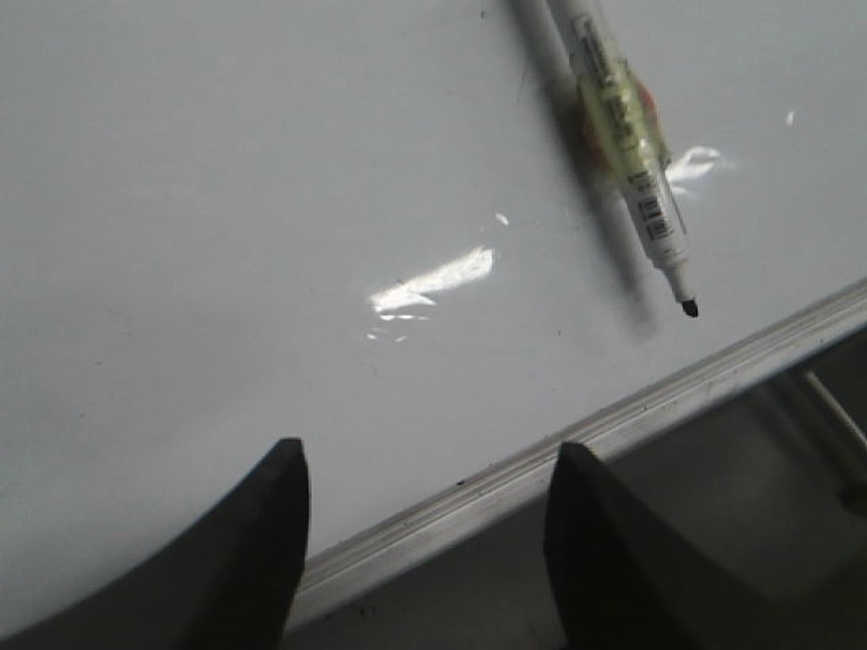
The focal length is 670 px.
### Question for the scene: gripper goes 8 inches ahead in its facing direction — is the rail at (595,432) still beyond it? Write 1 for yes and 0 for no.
0

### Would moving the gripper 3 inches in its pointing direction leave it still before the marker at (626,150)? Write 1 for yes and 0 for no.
1

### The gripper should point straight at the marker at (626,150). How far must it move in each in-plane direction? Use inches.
2.5 inches to the right, 1.6 inches up

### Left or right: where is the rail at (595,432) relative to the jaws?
right

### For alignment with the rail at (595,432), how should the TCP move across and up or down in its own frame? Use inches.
2.5 inches to the right, 2.5 inches down

